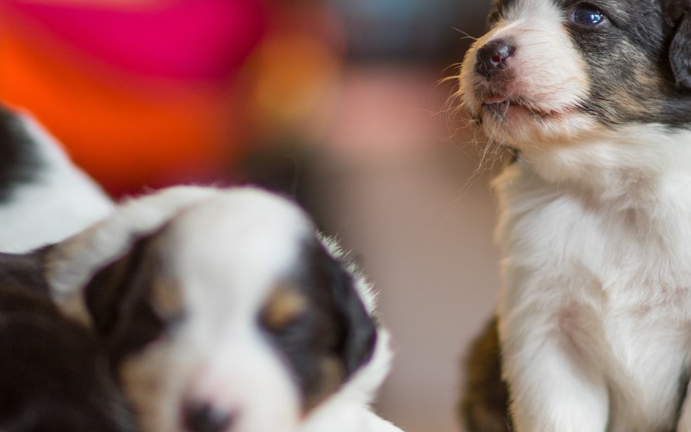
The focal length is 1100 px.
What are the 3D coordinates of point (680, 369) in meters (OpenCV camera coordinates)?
(0.75, 0.35, 2.45)

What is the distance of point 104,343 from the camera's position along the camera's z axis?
5.56 feet

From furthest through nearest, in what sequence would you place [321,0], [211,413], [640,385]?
1. [321,0]
2. [640,385]
3. [211,413]

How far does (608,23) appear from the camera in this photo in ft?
8.40

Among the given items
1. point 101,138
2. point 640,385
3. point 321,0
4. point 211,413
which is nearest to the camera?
point 211,413

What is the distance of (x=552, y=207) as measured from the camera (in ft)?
8.42

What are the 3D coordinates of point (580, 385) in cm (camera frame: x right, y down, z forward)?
(53, 38, 247)

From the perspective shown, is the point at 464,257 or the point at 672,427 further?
the point at 464,257

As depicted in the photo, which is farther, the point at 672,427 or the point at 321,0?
the point at 321,0

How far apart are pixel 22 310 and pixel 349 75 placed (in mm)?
5805

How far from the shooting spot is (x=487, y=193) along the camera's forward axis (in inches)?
279

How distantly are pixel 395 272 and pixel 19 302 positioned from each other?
223 inches

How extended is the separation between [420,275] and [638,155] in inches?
192

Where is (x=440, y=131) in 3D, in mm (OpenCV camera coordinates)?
(605, -538, 6987)

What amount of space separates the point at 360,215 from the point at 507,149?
469cm

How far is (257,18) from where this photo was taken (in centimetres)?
690

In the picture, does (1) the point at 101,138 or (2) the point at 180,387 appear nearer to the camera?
(2) the point at 180,387

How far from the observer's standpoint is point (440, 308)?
7172 mm

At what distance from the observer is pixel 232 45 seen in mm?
6810

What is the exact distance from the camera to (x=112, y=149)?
636 cm

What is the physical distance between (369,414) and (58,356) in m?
0.62

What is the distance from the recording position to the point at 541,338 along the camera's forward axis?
2.46 meters

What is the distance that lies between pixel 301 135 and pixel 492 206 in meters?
1.33
